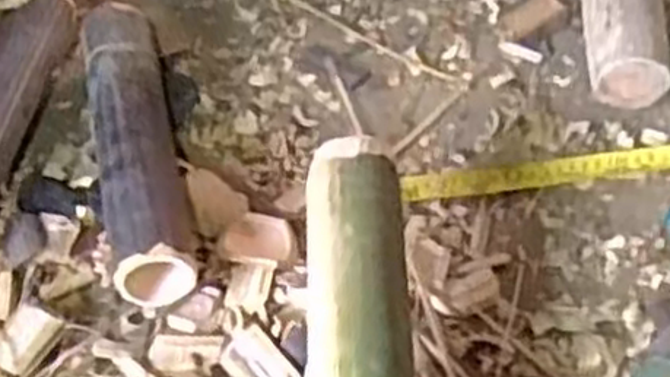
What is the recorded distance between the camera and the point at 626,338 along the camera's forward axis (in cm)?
71.2

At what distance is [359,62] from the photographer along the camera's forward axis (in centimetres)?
86.6

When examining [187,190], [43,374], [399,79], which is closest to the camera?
[43,374]

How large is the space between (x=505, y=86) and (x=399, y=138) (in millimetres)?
99

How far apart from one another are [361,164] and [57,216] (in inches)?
9.63

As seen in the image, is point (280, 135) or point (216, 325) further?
point (280, 135)

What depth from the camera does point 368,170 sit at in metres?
0.659

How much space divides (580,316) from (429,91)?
0.227 m

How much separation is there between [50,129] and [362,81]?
0.837 feet

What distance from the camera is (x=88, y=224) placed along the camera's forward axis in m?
0.755

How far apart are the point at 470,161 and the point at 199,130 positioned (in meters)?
0.213

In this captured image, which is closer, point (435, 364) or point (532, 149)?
point (435, 364)

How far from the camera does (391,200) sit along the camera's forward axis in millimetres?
661

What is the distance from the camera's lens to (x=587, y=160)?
0.802 m

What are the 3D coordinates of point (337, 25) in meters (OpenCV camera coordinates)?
(0.002, -0.138, 0.892)

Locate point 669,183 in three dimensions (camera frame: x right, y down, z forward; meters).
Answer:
(0.246, -0.003, 0.789)

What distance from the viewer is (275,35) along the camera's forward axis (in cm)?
88.5

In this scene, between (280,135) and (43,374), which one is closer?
(43,374)

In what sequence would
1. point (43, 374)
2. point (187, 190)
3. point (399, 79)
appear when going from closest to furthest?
point (43, 374)
point (187, 190)
point (399, 79)

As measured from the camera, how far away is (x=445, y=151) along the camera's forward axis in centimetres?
81.4

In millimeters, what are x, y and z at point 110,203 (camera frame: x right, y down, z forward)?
(-156, 10, 714)

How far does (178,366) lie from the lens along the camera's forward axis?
691mm

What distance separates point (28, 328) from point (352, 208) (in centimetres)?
24.7
